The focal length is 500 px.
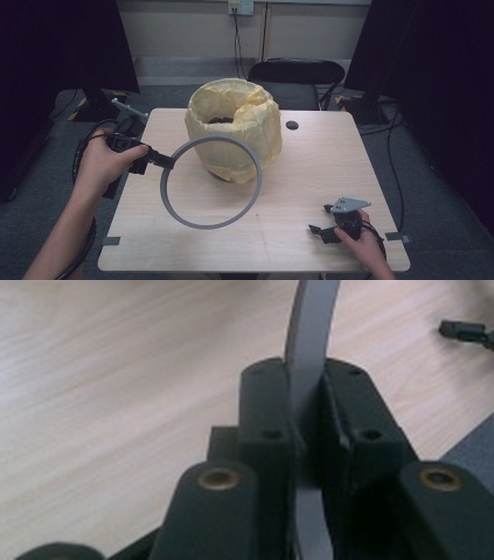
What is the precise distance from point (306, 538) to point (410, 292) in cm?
41.7

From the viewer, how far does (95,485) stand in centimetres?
31.1

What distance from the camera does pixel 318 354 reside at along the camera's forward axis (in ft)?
0.338

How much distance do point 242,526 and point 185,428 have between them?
0.282 meters

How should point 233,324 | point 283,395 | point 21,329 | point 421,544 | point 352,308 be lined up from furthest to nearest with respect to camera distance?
1. point 352,308
2. point 233,324
3. point 21,329
4. point 283,395
5. point 421,544

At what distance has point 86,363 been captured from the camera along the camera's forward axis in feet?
1.023

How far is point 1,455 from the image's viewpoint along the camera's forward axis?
0.938ft

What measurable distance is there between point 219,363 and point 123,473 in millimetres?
102

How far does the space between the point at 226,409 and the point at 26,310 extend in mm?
146

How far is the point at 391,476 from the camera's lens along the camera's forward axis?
0.077 m

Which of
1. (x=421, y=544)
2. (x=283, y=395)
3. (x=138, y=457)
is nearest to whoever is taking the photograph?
(x=421, y=544)

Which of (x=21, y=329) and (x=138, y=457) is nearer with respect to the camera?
(x=21, y=329)

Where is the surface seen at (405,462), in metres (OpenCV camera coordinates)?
(0.025, 0.006, 0.078)

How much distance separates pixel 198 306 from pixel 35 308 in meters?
0.109

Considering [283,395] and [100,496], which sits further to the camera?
[100,496]

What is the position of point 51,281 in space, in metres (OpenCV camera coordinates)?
(-0.121, -0.086, 0.303)

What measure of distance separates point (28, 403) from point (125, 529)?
0.097 meters

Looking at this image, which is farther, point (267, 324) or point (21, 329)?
point (267, 324)

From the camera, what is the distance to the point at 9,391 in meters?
0.289

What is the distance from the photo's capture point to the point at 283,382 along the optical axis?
9.6 centimetres

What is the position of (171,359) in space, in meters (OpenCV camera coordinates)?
(-0.052, -0.042, 0.341)

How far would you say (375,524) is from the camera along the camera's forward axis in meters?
0.082

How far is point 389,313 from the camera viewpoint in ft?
1.478
